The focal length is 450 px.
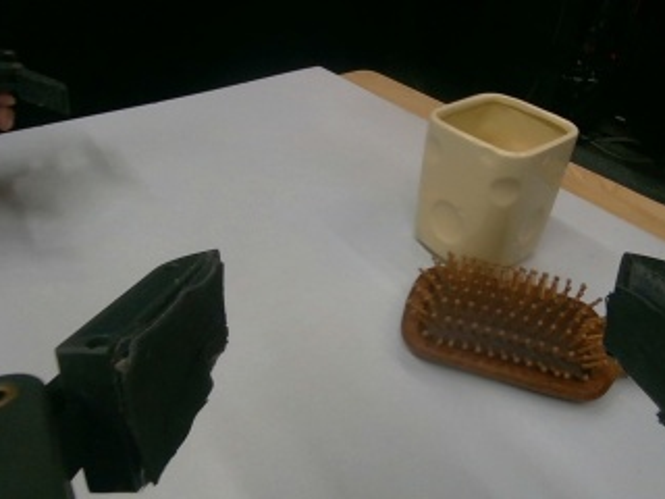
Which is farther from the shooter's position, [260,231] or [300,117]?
[300,117]

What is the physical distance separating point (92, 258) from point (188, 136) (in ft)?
0.670

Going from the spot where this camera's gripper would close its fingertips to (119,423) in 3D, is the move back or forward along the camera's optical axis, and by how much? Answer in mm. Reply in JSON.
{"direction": "back", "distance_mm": 47}

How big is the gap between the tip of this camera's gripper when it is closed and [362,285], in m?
0.221

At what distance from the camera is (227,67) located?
809 mm

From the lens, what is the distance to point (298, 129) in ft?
1.725

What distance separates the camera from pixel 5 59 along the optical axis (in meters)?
0.389

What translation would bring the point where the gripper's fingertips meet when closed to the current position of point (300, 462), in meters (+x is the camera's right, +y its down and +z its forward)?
(-0.034, 0.104, 0.123)

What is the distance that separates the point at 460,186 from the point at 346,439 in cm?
17.2

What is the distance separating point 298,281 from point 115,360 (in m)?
0.274

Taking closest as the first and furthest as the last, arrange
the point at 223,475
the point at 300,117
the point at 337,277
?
the point at 223,475 < the point at 337,277 < the point at 300,117

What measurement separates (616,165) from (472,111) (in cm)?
170.9

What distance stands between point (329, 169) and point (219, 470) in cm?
30.2

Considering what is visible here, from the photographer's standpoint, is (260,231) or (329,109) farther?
(329,109)

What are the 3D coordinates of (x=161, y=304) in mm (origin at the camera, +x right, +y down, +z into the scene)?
(-27, 9, 74)

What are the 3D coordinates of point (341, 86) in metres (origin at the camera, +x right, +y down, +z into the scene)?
(0.014, -0.226, 0.625)

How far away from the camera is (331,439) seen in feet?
0.799

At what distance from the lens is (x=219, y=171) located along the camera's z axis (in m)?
0.457

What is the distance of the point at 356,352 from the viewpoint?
0.940ft

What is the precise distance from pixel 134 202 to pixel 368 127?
267mm

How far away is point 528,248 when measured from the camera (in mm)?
336

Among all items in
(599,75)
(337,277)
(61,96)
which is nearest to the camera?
(337,277)

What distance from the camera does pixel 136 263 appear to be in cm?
35.5

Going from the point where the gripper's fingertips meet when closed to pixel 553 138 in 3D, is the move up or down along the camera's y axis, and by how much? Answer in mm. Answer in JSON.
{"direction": "up", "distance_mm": 84}

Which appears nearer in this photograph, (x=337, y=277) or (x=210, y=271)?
(x=210, y=271)

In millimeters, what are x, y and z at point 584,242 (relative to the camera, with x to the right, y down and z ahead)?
(215, -6, 368)

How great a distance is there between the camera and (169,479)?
0.758 feet
